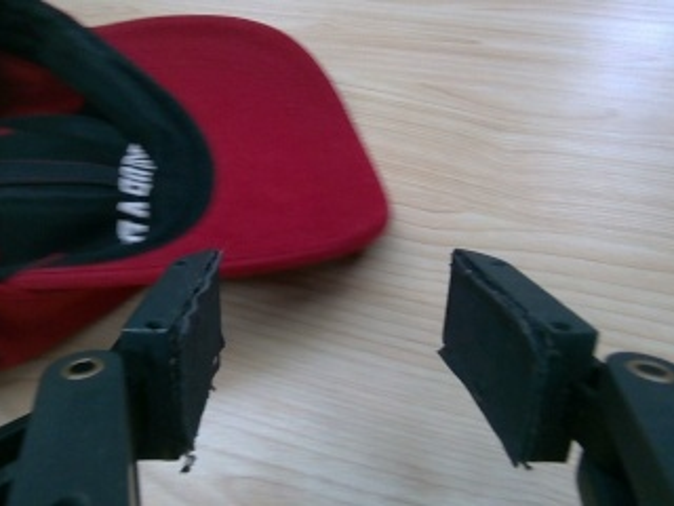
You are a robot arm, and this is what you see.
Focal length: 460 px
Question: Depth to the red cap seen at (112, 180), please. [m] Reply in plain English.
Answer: The red cap seen at (112, 180) has a depth from the camera of 0.190 metres.

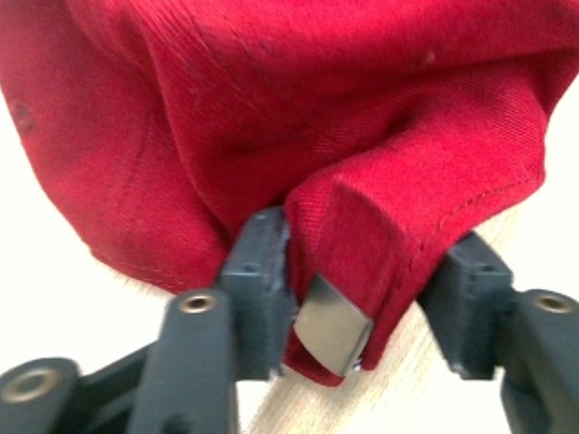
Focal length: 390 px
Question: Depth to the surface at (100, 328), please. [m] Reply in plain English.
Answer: The surface at (100, 328) has a depth from the camera of 0.126 metres.

